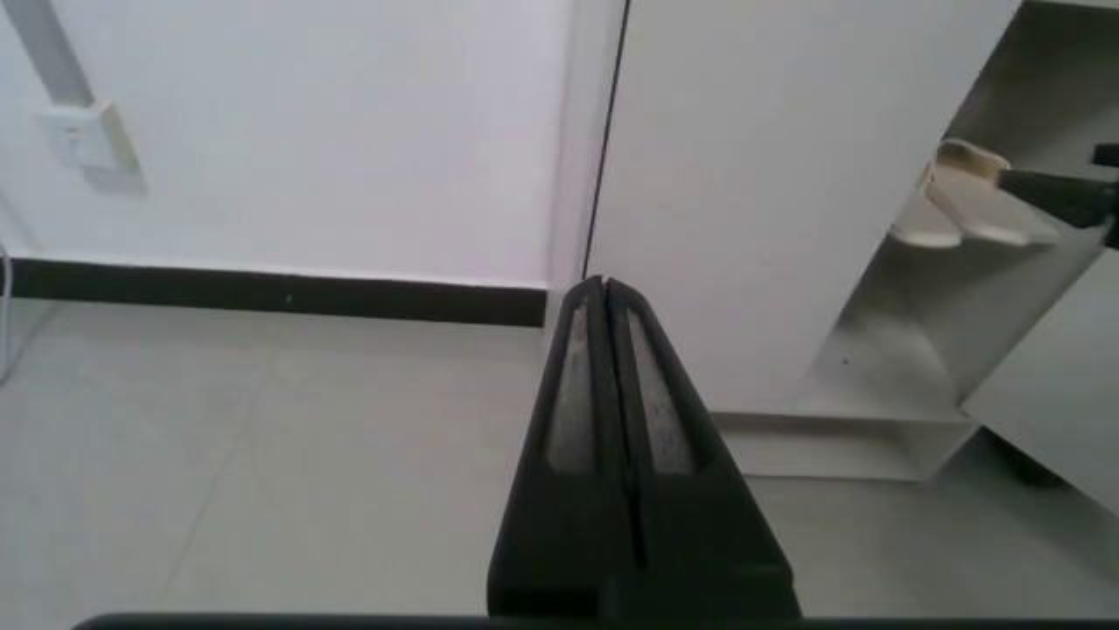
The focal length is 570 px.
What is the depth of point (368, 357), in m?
0.88
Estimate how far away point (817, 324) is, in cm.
60.5
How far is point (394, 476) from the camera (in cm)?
75.2
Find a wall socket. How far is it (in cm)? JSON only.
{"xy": [88, 139], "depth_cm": 70.9}
